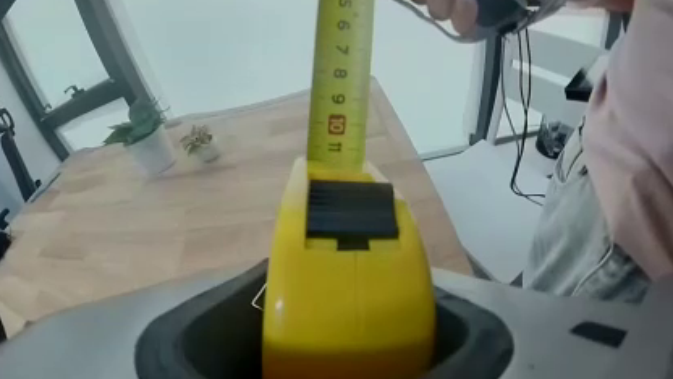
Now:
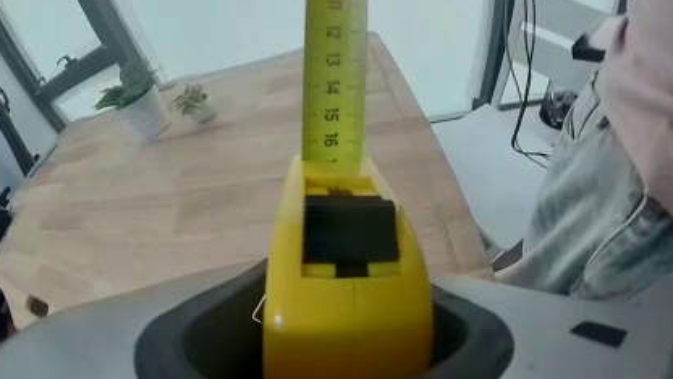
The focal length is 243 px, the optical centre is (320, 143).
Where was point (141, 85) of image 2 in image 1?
[149, 124]
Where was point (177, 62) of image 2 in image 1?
[182, 99]
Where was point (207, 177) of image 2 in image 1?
[212, 216]
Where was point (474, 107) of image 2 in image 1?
[471, 143]
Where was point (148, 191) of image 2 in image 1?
[152, 227]
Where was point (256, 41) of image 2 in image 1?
[259, 82]
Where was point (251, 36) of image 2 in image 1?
[255, 77]
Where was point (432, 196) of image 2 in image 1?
[427, 237]
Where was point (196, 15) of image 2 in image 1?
[203, 55]
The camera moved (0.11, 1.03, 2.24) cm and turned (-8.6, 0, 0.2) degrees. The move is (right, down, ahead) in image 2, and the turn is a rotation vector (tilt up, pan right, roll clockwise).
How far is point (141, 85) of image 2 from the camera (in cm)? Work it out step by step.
In image 1: (149, 124)
Lens distortion: too large to triangulate
Depth by eye ≈ 44.3 cm
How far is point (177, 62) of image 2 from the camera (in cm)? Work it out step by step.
In image 1: (182, 99)
Lens distortion: too large to triangulate
Depth by eye ≈ 106.3 cm
